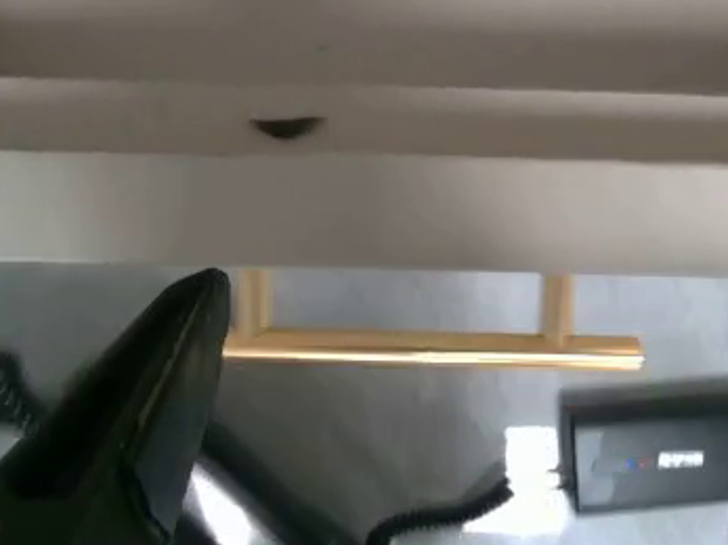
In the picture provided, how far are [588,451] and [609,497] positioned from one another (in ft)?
0.164

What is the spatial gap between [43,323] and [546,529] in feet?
1.742

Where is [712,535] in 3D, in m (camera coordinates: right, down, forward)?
(0.337, 0.255, 0.606)

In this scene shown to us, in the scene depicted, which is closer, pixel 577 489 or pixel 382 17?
pixel 382 17

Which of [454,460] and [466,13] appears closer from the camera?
[466,13]

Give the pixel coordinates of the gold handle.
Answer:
[435, 351]

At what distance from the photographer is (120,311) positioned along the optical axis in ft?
2.258

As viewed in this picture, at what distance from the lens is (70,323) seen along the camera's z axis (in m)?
0.696

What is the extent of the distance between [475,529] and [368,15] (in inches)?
20.32

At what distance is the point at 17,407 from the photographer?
17.29 inches

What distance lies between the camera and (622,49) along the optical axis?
0.267 m

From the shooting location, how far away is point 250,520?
16.90 inches

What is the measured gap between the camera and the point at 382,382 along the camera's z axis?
65.3cm

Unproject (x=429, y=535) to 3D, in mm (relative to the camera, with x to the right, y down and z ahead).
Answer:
(65, 258, 646)

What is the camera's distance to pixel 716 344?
1.991 ft

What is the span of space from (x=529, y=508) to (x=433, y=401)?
140mm

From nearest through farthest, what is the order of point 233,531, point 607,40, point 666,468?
point 607,40 → point 233,531 → point 666,468

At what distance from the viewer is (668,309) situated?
61.1 cm
